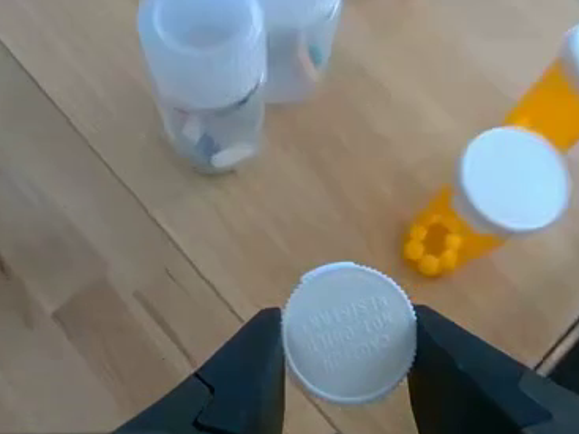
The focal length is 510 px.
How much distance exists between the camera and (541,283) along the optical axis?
172 mm

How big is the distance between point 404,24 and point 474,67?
32mm

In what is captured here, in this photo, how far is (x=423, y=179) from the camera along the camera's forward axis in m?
0.182

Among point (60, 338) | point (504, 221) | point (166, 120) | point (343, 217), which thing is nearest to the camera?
point (504, 221)

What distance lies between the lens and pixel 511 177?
4.89 inches

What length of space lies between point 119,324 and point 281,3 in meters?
0.221

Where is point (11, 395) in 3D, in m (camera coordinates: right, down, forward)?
(-0.155, 0.100, 0.283)

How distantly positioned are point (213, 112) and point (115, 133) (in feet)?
0.182

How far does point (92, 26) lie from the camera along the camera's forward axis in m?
0.194

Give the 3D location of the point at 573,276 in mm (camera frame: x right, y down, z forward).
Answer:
(99, 21, 174)

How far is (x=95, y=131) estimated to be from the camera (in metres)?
0.181

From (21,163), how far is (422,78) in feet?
0.841

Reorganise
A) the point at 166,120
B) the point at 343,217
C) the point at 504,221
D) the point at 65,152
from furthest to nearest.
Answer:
the point at 65,152 → the point at 343,217 → the point at 166,120 → the point at 504,221

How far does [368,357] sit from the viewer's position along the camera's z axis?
9.1 centimetres

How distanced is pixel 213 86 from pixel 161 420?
92mm

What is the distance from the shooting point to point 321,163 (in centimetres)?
18.2

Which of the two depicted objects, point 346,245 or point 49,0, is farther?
point 49,0

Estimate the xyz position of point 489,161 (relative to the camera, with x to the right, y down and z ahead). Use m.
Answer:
(0.049, -0.013, 0.125)

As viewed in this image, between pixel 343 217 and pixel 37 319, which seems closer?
pixel 343 217

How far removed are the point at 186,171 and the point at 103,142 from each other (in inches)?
1.21

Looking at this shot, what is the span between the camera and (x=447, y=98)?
193mm

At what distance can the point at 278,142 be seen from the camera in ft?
0.602
